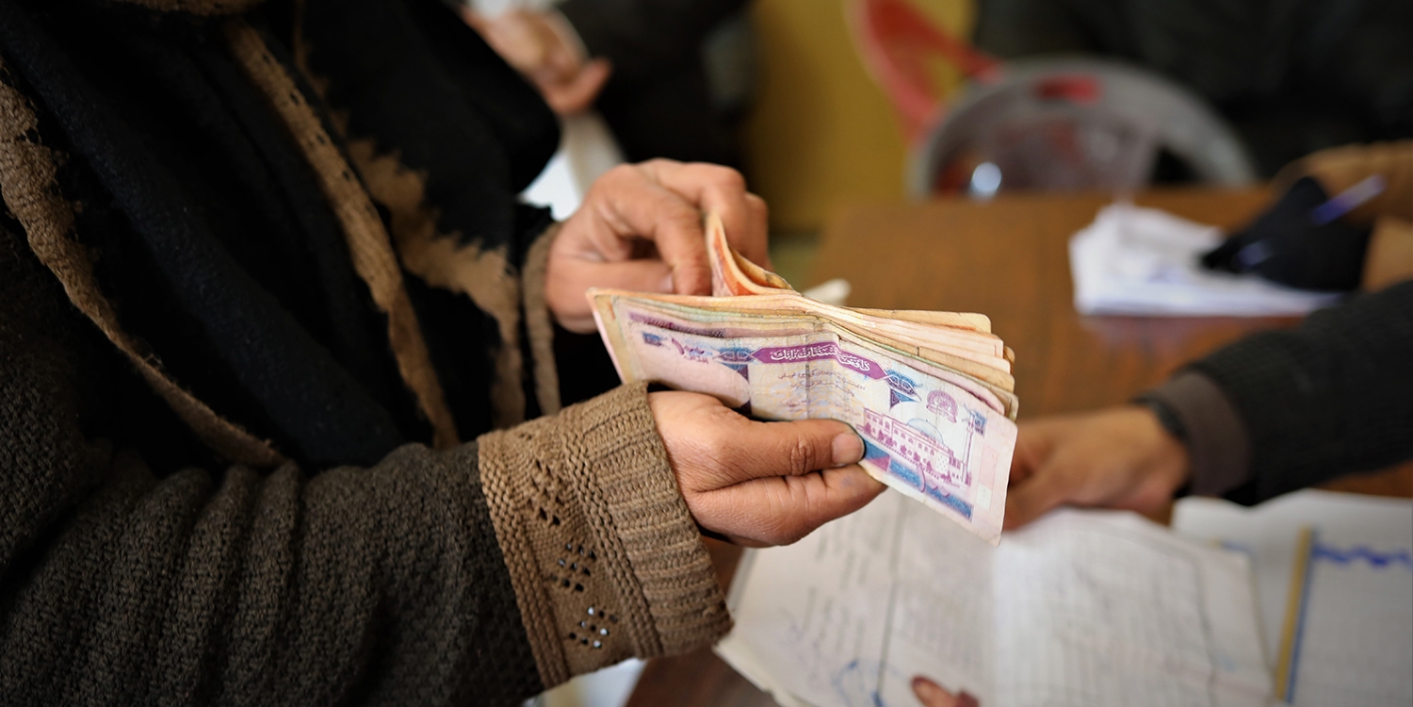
Looking at this photo, is the knitted cuff @ 598,537 farther from the camera than the white paper @ 1169,271?
No
Looking at this photo, is the folded bill @ 838,376 farther from the camera than the point at 1329,396?
No
Looking at this photo, is the point at 334,42 farther from the camera than the point at 1001,162?
No
Along the viewing direction, how far away is the point at 404,374? No need to be exact.
Approximately 39cm
